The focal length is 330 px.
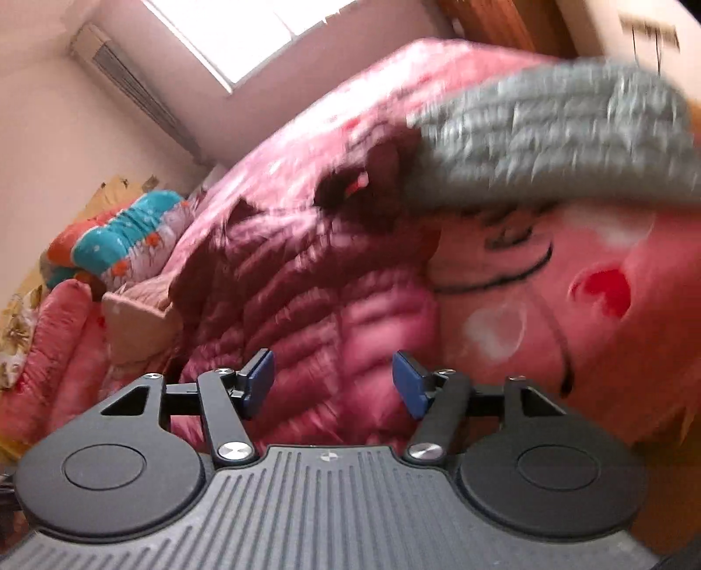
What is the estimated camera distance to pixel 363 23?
1773 millimetres

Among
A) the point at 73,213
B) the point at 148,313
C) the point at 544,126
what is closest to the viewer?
the point at 544,126

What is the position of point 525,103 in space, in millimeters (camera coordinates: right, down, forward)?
(193, -195, 268)

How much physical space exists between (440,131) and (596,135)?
0.19m

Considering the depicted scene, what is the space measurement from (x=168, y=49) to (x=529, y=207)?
9.141 ft

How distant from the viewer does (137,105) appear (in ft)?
6.35

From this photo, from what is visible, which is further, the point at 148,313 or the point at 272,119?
the point at 272,119

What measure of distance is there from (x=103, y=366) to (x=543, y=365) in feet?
3.71

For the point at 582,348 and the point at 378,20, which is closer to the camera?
the point at 582,348

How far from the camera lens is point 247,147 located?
7.903ft

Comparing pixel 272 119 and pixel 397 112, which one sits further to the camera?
pixel 272 119

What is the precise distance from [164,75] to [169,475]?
2885mm

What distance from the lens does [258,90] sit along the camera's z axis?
6.919 ft

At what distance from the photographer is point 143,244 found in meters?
1.10

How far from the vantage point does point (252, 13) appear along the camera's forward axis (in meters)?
1.72

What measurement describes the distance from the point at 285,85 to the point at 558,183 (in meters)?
2.43

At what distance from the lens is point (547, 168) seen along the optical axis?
22.9cm

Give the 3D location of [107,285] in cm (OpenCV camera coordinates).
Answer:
(-81.5, -0.8, 92.2)

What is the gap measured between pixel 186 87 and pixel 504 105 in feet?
8.60

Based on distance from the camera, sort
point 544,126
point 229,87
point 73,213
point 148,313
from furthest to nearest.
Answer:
point 229,87 > point 73,213 > point 148,313 > point 544,126

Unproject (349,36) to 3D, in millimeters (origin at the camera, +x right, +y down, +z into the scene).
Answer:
(46, -1806, 1847)

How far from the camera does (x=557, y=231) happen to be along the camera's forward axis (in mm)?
232

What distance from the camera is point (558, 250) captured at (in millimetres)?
224
